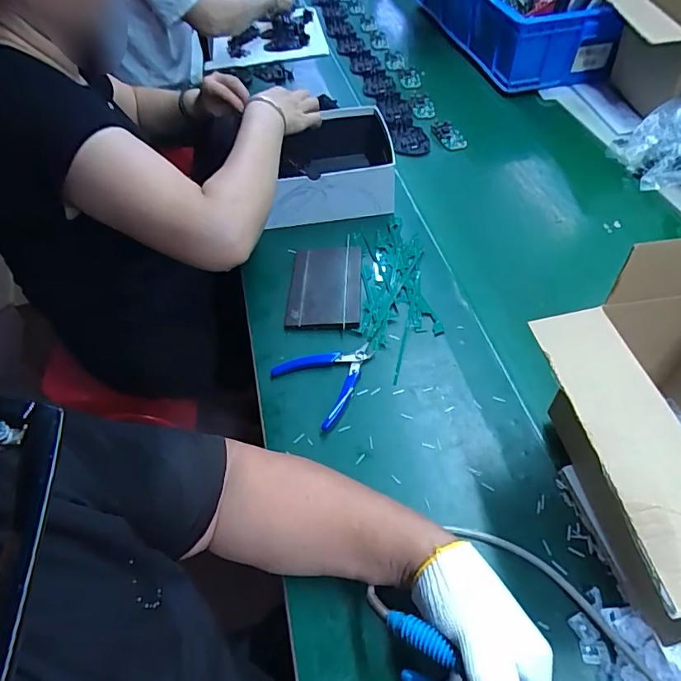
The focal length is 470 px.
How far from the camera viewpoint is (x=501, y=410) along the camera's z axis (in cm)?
53.6

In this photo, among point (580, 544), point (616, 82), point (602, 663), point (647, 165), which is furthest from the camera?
point (616, 82)

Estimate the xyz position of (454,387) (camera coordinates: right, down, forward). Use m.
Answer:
(0.134, 0.055, 0.558)

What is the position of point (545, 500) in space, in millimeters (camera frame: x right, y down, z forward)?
(207, 161, 478)

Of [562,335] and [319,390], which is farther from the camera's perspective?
[319,390]

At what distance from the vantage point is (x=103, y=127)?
1.753 ft

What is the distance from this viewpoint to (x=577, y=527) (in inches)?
18.11

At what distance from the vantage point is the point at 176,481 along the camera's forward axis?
1.211 ft

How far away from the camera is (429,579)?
1.196 feet

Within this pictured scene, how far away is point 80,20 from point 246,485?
604 mm

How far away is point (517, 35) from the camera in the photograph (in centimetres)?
94.4

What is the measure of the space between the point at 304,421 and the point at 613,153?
715 millimetres

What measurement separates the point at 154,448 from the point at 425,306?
395 mm

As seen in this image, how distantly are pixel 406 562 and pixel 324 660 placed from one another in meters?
0.116

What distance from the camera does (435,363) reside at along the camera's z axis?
577 millimetres

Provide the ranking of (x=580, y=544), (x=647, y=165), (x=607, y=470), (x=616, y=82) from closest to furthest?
1. (x=607, y=470)
2. (x=580, y=544)
3. (x=647, y=165)
4. (x=616, y=82)

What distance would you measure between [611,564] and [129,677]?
16.06 inches

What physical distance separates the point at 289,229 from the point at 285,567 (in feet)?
1.631

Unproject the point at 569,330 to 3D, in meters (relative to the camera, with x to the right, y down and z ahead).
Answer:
(0.189, -0.009, 0.391)

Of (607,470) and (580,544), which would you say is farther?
(580,544)

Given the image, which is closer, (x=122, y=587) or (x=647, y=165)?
(x=122, y=587)

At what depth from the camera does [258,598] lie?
23.20 inches

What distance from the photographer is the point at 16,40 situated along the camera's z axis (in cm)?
53.9
